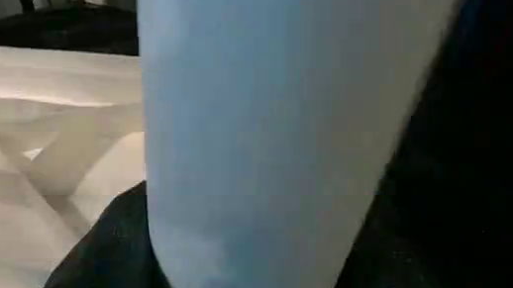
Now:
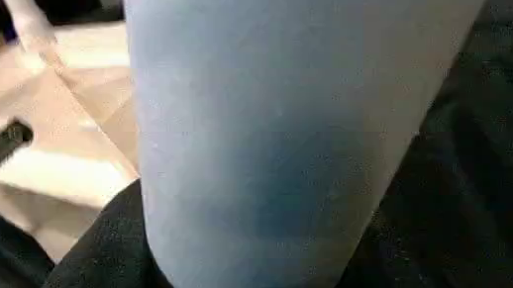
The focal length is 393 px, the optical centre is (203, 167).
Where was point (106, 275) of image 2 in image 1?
on the gripper
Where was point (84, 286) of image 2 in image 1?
on the gripper
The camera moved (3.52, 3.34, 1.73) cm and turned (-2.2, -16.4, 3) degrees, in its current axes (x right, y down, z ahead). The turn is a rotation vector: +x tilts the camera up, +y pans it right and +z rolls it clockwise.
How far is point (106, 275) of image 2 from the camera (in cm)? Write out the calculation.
In image 1: it moves with the camera, so can't triangulate
Depth by eye: about 6.8 cm
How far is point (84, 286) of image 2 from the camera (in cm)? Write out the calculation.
In image 1: it moves with the camera, so can't triangulate
Depth by eye: about 6.5 cm
